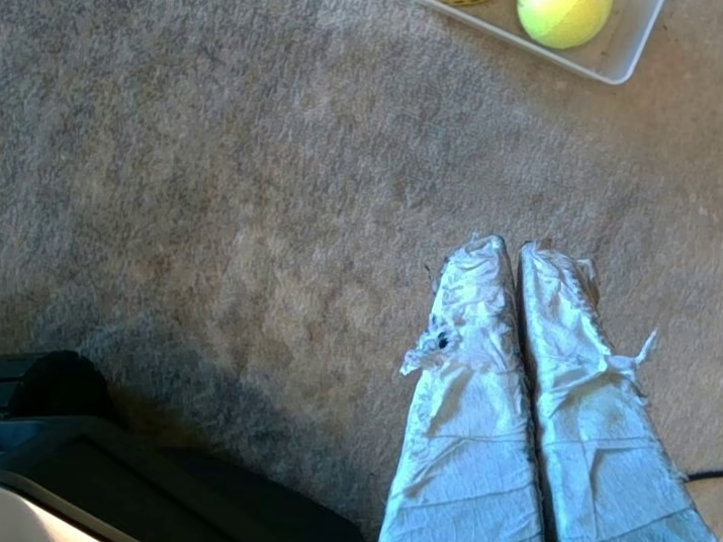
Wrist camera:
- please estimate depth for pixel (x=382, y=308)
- Around 54.3 cm
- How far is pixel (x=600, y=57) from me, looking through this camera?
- Around 47.7 cm
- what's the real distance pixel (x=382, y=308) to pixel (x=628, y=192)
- Around 22.0 cm
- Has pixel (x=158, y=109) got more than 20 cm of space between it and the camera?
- Yes
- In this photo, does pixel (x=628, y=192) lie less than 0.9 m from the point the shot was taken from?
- Yes
